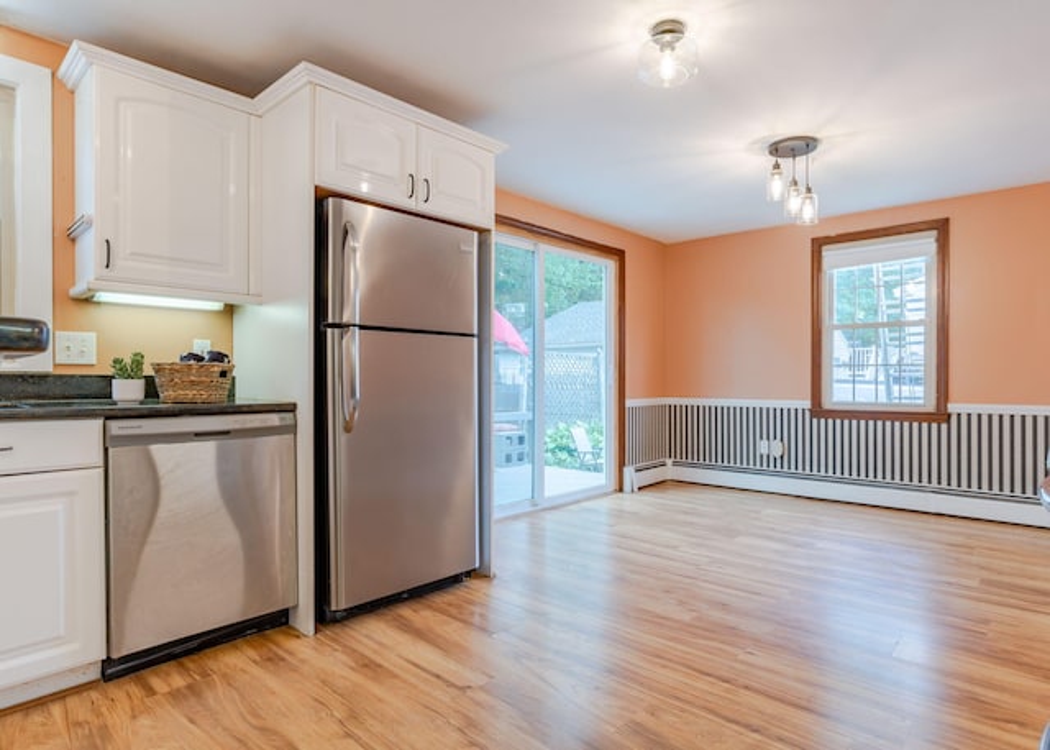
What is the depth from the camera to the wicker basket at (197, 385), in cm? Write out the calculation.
Edges: (155, 382), (232, 383)
Physical size across the view ≈ 28.3 cm
Size in pixels = √((232 − 155)² + (383 − 382)²) = 77 px
Focal length ≈ 600 px
Depth = focal length × physical size ÷ size in pixels = 600 × 28.3 ÷ 77 = 220.5 cm
